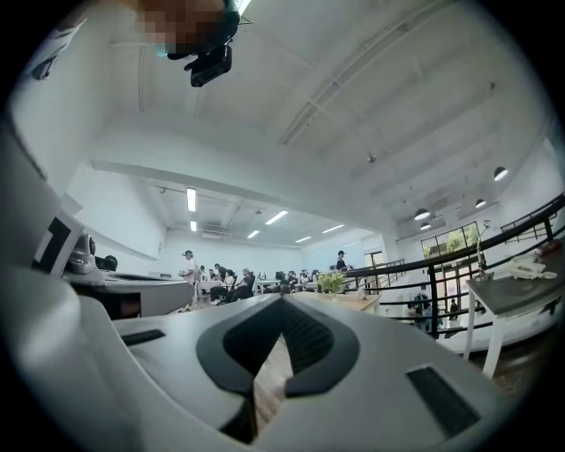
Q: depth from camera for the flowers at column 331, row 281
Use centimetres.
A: 88.3 centimetres.
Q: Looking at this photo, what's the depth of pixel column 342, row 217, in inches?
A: 106.9 inches.
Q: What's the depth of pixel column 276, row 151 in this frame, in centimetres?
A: 208.9 centimetres.
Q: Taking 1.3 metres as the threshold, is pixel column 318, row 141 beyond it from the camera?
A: Yes.
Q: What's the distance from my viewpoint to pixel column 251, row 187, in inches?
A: 65.0 inches.
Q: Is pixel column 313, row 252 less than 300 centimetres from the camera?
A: No.
